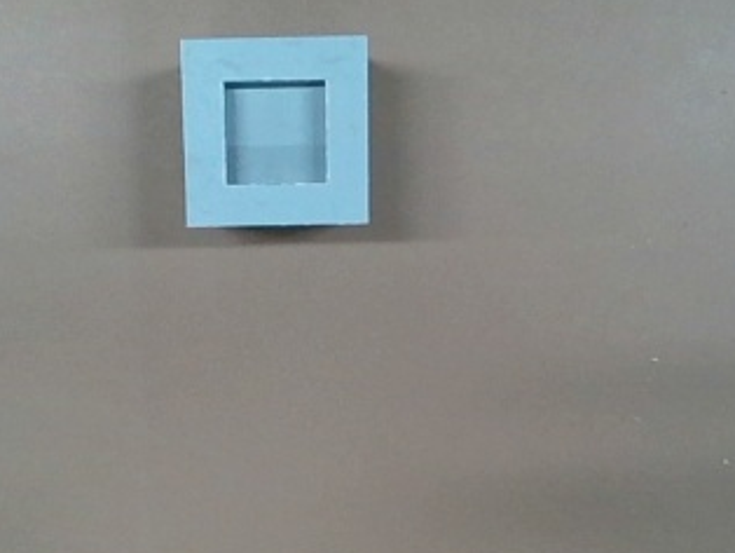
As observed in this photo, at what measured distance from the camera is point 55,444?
0.53 m

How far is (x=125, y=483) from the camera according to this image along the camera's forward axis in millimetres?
539

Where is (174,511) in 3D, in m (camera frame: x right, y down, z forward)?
(-0.119, 0.145, 0.543)

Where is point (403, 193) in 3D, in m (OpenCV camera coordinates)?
(0.020, -0.048, 0.529)

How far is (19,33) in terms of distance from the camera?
1.658ft

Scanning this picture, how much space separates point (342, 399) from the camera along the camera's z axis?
54.2 centimetres

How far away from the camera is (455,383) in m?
0.54

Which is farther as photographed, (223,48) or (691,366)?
(691,366)

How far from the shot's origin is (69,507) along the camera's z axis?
0.54 m

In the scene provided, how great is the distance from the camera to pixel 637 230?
54.0 centimetres

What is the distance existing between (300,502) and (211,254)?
0.529ft

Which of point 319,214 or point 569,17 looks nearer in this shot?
point 319,214

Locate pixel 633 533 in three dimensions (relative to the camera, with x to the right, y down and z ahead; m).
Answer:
(0.164, 0.160, 0.562)

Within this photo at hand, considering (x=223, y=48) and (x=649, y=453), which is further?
(x=649, y=453)

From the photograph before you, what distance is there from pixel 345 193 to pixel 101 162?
0.522 ft

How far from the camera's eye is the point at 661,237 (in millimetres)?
541

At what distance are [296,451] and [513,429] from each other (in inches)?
5.22

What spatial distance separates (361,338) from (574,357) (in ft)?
0.42

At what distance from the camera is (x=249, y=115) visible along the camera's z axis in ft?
1.48

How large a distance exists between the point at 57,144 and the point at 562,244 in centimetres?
29.9

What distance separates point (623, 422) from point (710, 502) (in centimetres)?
7.6
